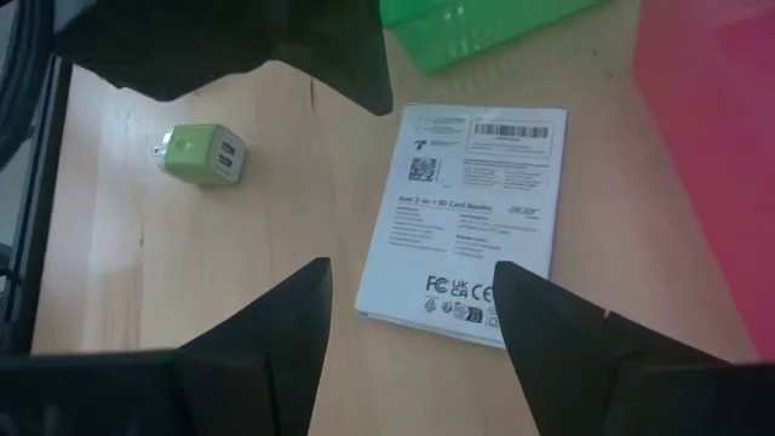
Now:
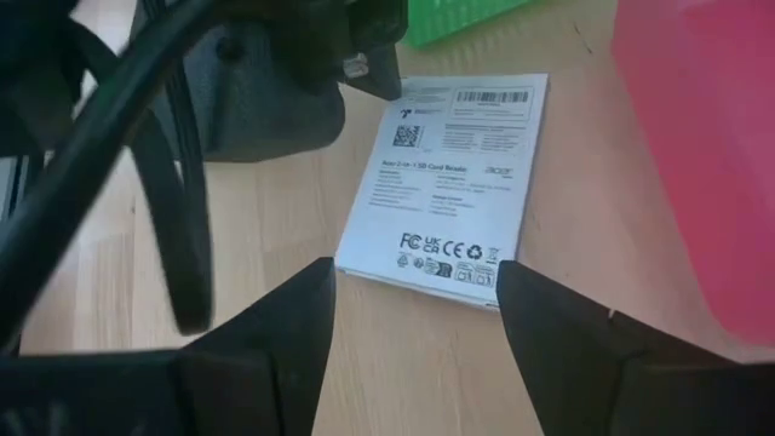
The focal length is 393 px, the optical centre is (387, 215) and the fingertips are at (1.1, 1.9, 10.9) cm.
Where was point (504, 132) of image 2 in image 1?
[526, 170]
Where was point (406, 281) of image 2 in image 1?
[433, 326]
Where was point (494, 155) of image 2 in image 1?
[518, 194]
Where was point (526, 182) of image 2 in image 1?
[552, 223]
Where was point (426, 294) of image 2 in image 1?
[456, 339]
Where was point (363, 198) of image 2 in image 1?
[382, 236]
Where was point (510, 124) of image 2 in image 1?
[531, 161]
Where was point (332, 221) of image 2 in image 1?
[351, 259]
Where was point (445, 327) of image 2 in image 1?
[476, 374]
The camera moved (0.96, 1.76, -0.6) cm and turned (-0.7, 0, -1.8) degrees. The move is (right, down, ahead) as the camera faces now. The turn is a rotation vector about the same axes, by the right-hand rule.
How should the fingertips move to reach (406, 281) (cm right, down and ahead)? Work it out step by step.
Same point in image 1: (433, 326)
Lens distortion: small
Corrected for the turn = (433, 326) rotated by (0.7, 0, 1.8) degrees = (429, 322)
Parallax in y = 322 − 281 = 41 px
Pixels from centre = 322 − 215 = 107 px
Depth = (focal length × move down − pixels from centre × move ahead) / parallax = (393 × 1.76 − 107 × (-0.6)) / 41 = (691.68 − (-64.2)) / 41 = 755.88 / 41 = 18.4 cm
Right of the camera = (x − centre x) × depth / focal length = (406 − 387) × 18.4 / 393 = 0.9 cm
Down from the camera = (y − centre y) × depth / focal length = (281 − 215) × 18.4 / 393 = 3.1 cm
From the fingertips = (right, down, depth) − fingertips = (0.9, 3.1, 18.4) − (1.1, 1.9, 10.9) = (-0.2, 1.2, 7.5) cm
Would closing now pinch that exact spot? no
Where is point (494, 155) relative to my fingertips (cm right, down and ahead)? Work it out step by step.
Same point in image 1: (518, 194)
Lens distortion: small
Corrected for the turn = (518, 194) rotated by (0.7, 0, 1.8) degrees = (519, 193)
Parallax in y = 193 − 155 = 38 px
Pixels from centre = 193 − 215 = -22 px
Depth = (focal length × move down − pixels from centre × move ahead) / parallax = (393 × 1.76 − (-22) × (-0.6)) / 38 = (691.68 − 13.2) / 38 = 678.48 / 38 = 17.9 cm
Right of the camera = (x − centre x) × depth / focal length = (494 − 387) × 17.9 / 393 = 4.9 cm
Down from the camera = (y − centre y) × depth / focal length = (155 − 215) × 17.9 / 393 = -2.7 cm
From the fingertips = (right, down, depth) − fingertips = (4.9, -2.7, 17.9) − (1.1, 1.9, 10.9) = (3.8, -4.6, 7.0) cm
Would closing now pinch that exact spot? no
